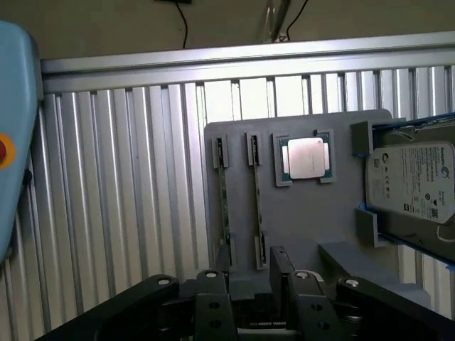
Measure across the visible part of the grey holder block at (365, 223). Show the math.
Physical size ≈ 4.6 cm
Endpoints: (357, 208), (378, 247)
Size in the image = √((378 - 357)² + (247 - 208)²) = 44 px
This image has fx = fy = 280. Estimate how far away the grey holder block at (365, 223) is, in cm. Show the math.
Depth = focal length · physical size / size in the image = 280 · 4.6 / 44 = 29.3 cm
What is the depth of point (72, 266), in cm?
32.6
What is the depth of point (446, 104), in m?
0.32
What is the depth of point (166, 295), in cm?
9.7
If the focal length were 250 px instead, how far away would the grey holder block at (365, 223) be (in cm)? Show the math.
Depth = focal length · physical size / size in the image = 250 · 4.6 / 44 = 26.1 cm
